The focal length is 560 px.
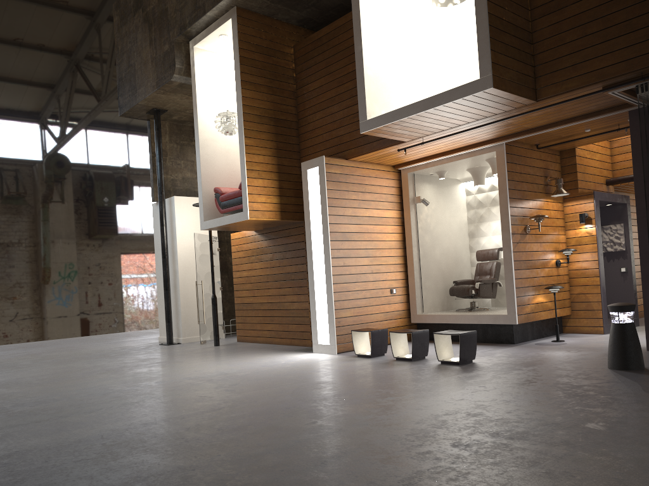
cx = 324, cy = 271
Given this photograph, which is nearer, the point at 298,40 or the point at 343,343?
the point at 343,343

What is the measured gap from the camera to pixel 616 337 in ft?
19.4

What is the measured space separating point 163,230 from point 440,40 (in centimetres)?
688

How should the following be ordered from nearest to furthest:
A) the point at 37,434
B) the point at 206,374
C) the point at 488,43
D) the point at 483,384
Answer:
1. the point at 37,434
2. the point at 483,384
3. the point at 488,43
4. the point at 206,374

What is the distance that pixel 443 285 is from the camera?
10.2 m

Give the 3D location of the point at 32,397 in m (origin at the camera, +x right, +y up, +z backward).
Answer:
(-3.39, -1.47, -6.52)

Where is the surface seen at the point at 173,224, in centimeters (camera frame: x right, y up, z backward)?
(-328, 102, -1225)

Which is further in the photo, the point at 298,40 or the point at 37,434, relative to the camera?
the point at 298,40

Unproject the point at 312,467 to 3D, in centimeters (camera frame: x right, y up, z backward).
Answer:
(-7, -118, -338)

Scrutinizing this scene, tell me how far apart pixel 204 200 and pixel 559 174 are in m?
6.20

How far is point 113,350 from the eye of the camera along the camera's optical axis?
11469 mm

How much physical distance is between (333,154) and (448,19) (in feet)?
8.72

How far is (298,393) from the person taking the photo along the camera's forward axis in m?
5.73

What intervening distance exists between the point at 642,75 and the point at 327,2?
535 centimetres

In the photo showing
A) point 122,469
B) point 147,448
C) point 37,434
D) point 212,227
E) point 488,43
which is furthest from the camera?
point 212,227

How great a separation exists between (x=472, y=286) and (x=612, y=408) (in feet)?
17.3

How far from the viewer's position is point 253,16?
9428 millimetres

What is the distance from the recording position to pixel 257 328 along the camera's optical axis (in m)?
11.1

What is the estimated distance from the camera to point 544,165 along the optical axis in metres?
9.05

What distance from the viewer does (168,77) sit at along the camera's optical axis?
10541 mm

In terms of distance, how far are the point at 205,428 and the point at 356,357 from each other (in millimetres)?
3940

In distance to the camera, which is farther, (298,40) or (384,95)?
(298,40)

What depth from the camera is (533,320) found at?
8.56 metres
